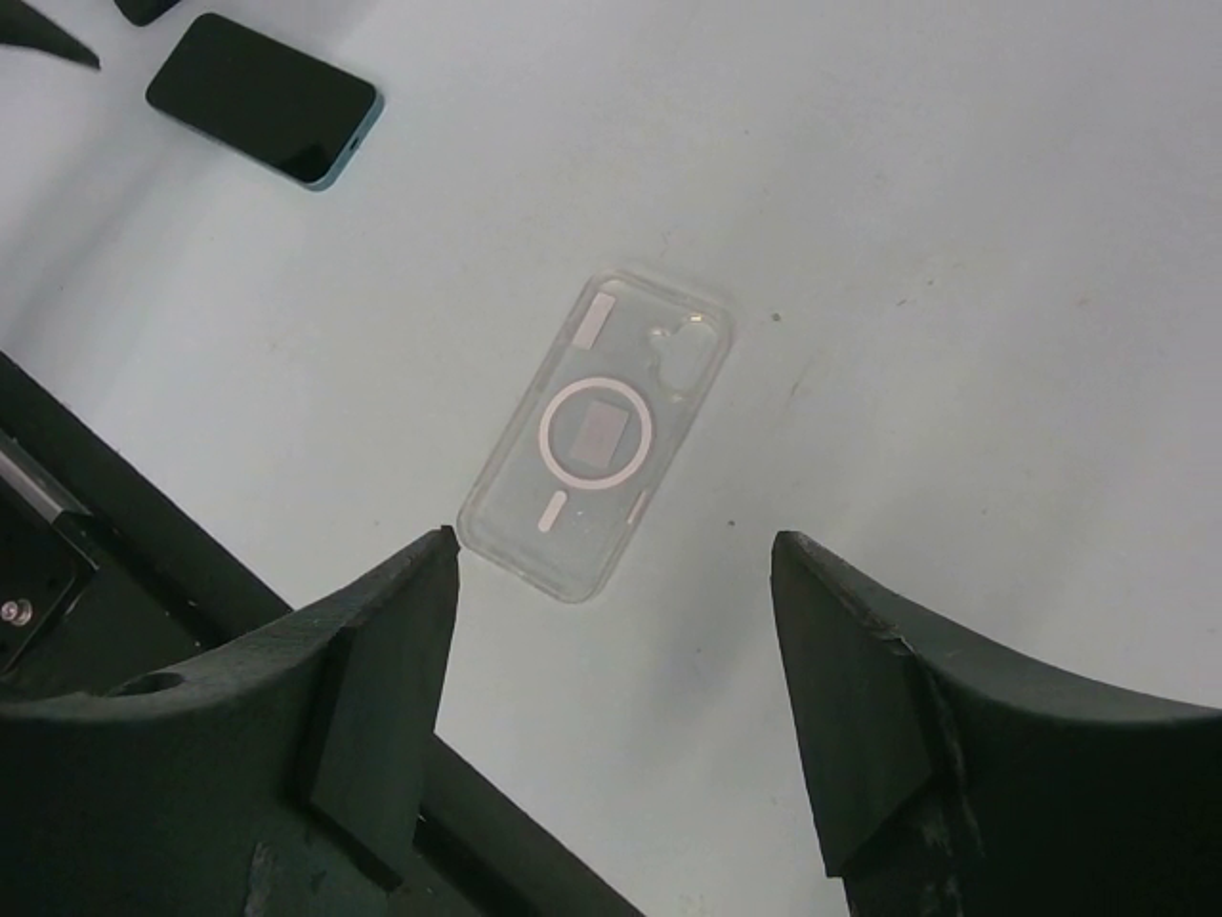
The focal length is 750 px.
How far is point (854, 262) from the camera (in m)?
0.351
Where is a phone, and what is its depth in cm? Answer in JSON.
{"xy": [249, 90], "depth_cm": 43.8}
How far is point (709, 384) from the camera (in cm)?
35.0
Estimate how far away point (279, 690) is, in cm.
7.4
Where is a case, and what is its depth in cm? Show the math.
Position in the image: (554, 511)
Endpoints: (519, 574), (674, 291)
Size in pixels = √((674 - 519)² + (574 - 291)²) = 323 px
Real size ≈ 15.4 cm
Distance from the camera = focal length × real size / size in pixels = 750 × 15.4 / 323 = 35.8 cm
